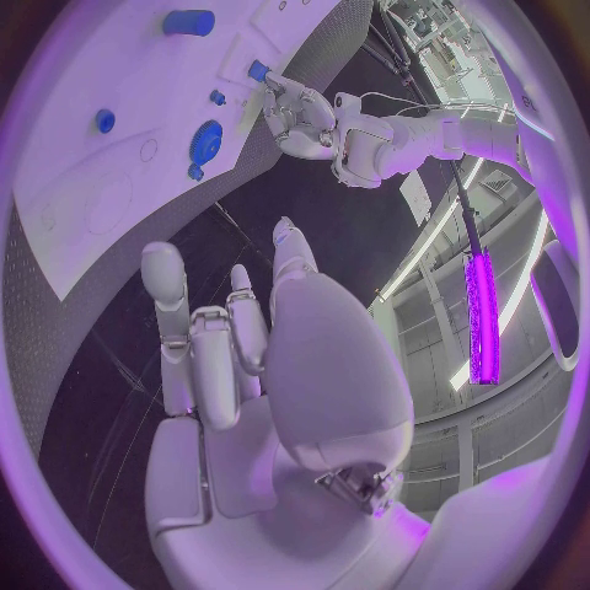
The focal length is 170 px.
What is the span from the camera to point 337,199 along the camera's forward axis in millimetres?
903

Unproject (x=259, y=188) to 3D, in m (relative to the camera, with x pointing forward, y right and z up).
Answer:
(0.844, -0.162, 0.470)

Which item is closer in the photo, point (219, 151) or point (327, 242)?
point (219, 151)

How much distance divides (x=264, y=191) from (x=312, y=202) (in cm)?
27.5

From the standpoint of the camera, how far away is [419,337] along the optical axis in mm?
2243

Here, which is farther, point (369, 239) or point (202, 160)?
point (369, 239)

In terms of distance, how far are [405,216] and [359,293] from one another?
55.5cm

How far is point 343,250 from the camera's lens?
39.75 inches

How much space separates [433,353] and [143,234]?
3041mm

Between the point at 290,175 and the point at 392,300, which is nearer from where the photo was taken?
the point at 290,175

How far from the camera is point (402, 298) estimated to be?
2.706 meters

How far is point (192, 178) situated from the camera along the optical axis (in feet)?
0.724

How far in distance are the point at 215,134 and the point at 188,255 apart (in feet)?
2.030

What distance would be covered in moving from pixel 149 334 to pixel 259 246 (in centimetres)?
69.2

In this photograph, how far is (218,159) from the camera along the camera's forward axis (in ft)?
0.872

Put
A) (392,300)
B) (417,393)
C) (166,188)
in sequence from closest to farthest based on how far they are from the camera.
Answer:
1. (166,188)
2. (417,393)
3. (392,300)

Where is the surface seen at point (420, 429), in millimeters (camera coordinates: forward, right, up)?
(1358, 1559, -1280)

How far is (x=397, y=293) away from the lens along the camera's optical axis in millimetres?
2835

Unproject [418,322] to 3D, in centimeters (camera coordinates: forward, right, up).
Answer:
(235.9, 223.3, -38.7)

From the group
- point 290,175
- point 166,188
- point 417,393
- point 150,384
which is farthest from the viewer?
point 417,393

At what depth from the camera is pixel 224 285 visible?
80.6 cm

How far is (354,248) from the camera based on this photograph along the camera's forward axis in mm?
1011

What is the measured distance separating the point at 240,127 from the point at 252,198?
64.7 centimetres
